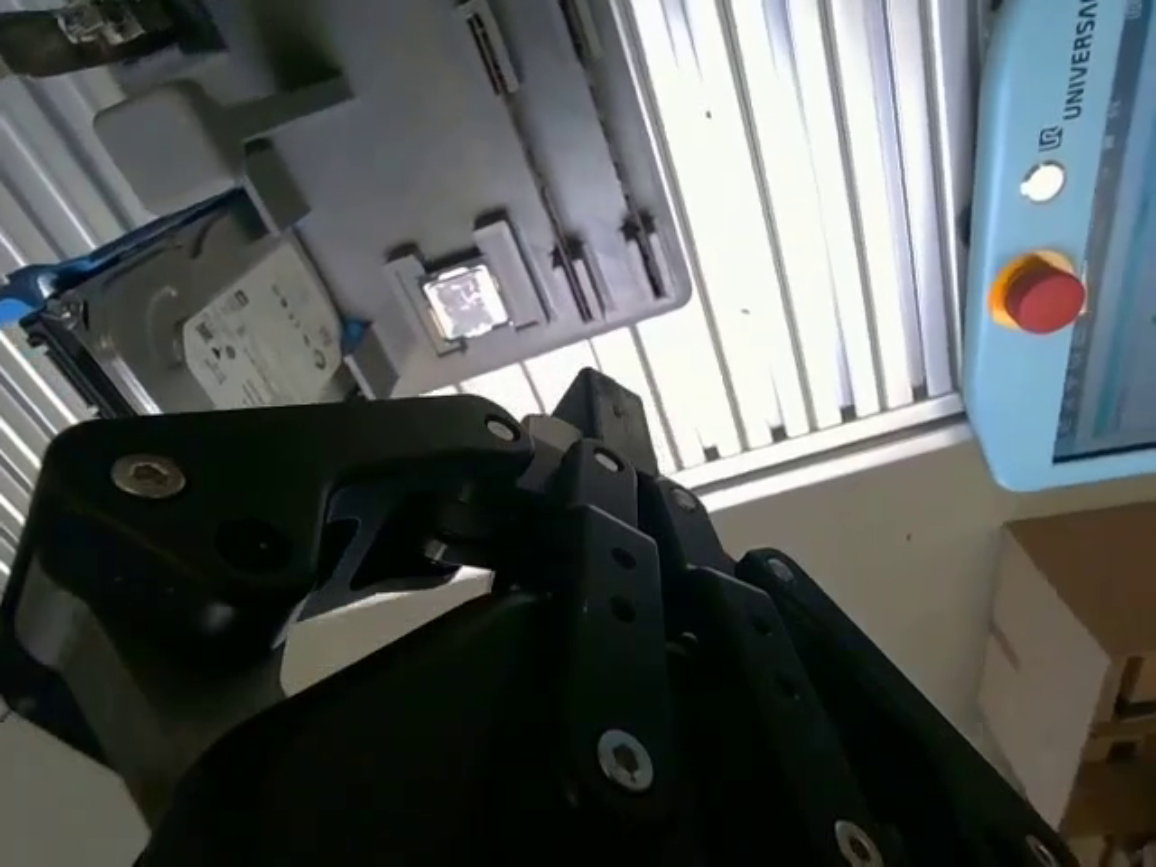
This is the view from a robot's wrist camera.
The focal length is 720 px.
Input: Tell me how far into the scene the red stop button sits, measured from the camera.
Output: 12.2 inches.
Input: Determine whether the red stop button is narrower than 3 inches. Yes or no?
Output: Yes.
